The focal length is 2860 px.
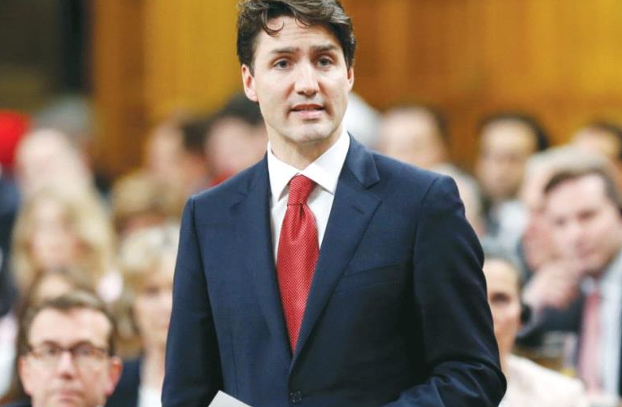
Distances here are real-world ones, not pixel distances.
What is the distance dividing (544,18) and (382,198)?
1538 cm

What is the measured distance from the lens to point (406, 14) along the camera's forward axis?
21705mm

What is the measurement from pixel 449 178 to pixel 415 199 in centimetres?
8

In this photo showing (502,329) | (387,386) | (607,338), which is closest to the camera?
(387,386)

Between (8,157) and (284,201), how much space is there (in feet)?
49.5

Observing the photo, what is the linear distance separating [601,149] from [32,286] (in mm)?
4654

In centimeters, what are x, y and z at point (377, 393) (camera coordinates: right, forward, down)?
(12, 527, 35)

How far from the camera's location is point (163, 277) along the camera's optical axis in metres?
10.4

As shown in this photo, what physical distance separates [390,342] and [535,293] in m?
5.98

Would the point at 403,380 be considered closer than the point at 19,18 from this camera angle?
Yes

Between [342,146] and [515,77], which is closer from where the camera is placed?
[342,146]

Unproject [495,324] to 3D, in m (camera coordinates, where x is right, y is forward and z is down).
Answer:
(0.55, 8.47, 0.36)

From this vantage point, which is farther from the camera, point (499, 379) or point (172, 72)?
point (172, 72)

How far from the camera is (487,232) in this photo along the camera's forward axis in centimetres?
1408

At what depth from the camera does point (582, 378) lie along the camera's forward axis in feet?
35.0

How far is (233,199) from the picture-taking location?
18.4 ft

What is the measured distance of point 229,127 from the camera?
14.4 meters

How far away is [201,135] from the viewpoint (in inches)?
667

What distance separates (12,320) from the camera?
13192 millimetres

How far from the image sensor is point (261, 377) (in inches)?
210

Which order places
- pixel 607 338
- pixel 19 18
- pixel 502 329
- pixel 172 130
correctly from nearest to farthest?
pixel 502 329 → pixel 607 338 → pixel 172 130 → pixel 19 18

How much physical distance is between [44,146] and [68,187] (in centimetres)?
294

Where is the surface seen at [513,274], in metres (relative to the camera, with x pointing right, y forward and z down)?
(0.64, 9.04, 0.22)
